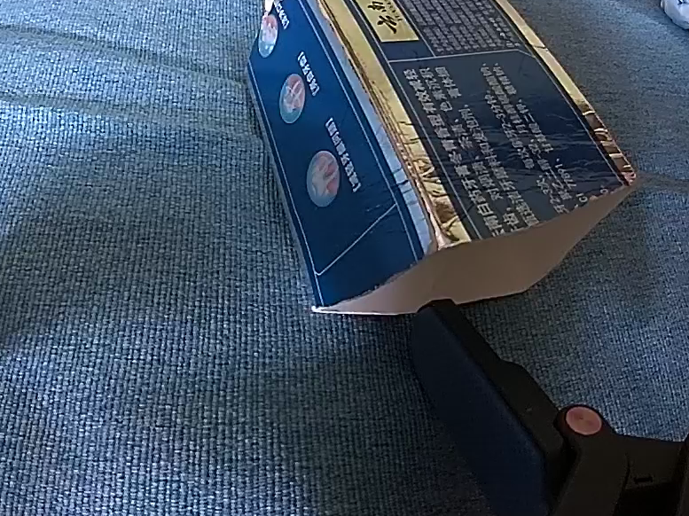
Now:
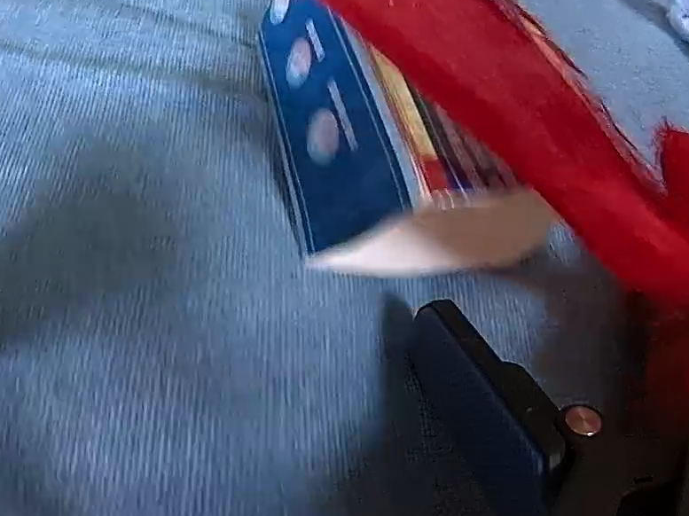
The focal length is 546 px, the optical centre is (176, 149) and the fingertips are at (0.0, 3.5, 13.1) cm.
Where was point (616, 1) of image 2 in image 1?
out of view
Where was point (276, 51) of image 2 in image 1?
[267, 85]
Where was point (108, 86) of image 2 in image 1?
[93, 131]
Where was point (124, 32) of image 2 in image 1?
[107, 73]
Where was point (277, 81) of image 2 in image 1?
[271, 116]
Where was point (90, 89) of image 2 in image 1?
[74, 135]
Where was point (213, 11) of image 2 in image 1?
[198, 45]
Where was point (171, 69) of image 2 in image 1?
[158, 109]
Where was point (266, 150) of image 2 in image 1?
[263, 187]
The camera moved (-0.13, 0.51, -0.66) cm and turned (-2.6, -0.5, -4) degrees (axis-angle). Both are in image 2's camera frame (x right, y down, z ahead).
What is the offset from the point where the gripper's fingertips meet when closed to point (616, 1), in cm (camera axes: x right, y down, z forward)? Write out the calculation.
Same point in image 1: out of view, so can't triangulate
Estimated depth ≈ 18.7 cm
Right of the camera ≈ 20.7 cm
Down from the camera ≈ -7.0 cm
Offset = (right, down, depth) - fingertips = (20.7, -7.0, 18.7) - (0.0, 3.5, 13.1) = (20.7, -10.5, 5.6) cm
Is that point where the fingertips would close? no
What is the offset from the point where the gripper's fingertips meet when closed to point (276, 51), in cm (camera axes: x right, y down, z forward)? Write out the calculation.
Same point in image 1: (267, 85)
Lens distortion: too large to triangulate
Estimated depth ≈ 14.3 cm
Right of the camera = (x - centre x) × depth / focal length = (276 - 176) × 14.3 / 546 = 2.6 cm
Down from the camera = (y - centre y) × depth / focal length = (51 - 149) × 14.3 / 546 = -2.6 cm
Offset = (right, down, depth) - fingertips = (2.6, -2.6, 14.3) - (0.0, 3.5, 13.1) = (2.6, -6.1, 1.2) cm
Is that point where the fingertips would close? no
